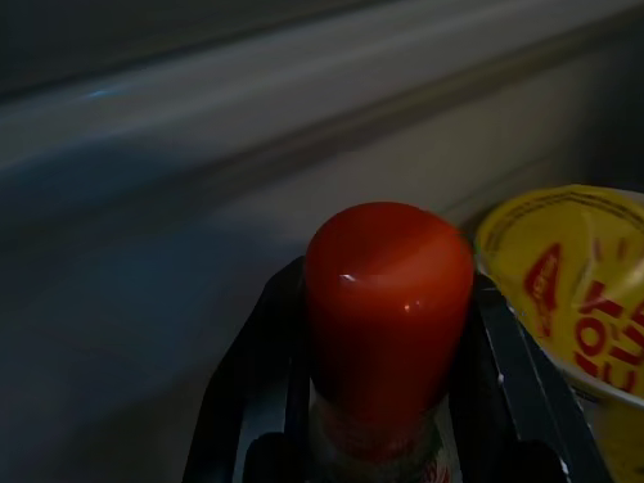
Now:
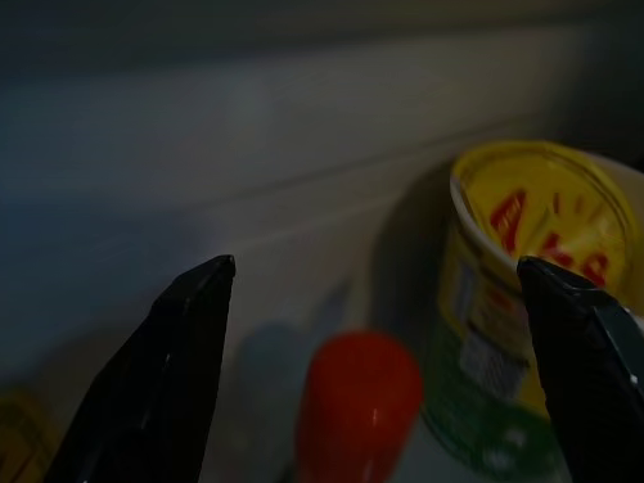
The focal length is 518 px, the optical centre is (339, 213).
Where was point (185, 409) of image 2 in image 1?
on the gripper
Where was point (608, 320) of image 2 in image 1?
on the gripper
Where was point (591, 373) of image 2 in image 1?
on the gripper
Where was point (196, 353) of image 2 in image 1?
on the gripper
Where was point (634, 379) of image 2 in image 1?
on the gripper
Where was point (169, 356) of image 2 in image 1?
on the gripper
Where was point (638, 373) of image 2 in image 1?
on the gripper
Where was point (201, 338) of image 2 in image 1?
on the gripper
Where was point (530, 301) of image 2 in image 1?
on the gripper
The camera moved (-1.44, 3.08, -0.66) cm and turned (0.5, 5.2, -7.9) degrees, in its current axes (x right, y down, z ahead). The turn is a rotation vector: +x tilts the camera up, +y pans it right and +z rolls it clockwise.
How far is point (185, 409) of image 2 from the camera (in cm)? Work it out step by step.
Match in image 1: it moves with the camera, so can't triangulate
Estimated depth ≈ 7.7 cm
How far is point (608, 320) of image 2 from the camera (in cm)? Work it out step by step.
Match in image 1: it moves with the camera, so can't triangulate
Estimated depth ≈ 7.8 cm
